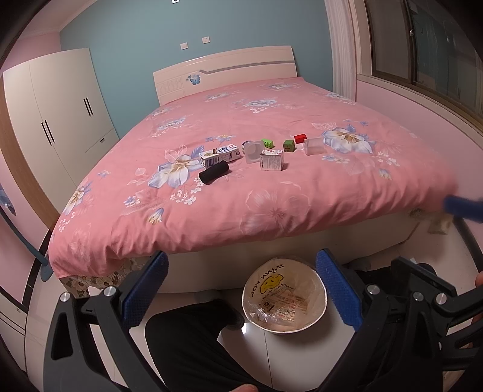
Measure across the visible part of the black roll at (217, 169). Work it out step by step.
Real span ~ 8.8 cm
Edge pixels: (200, 180), (228, 164)
Apparent span = sqrt((228 - 200)**2 + (180 - 164)**2) = 32 px
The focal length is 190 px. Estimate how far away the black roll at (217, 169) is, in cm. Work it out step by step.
Depth = focal length * real span / apparent span = 190 * 8.8 / 32 = 52.3 cm
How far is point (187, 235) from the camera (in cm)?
38.5
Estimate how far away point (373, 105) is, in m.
1.411
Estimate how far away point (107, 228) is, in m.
0.401
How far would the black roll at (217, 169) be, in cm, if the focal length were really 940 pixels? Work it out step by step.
Depth = focal length * real span / apparent span = 940 * 8.8 / 32 = 258.5 cm
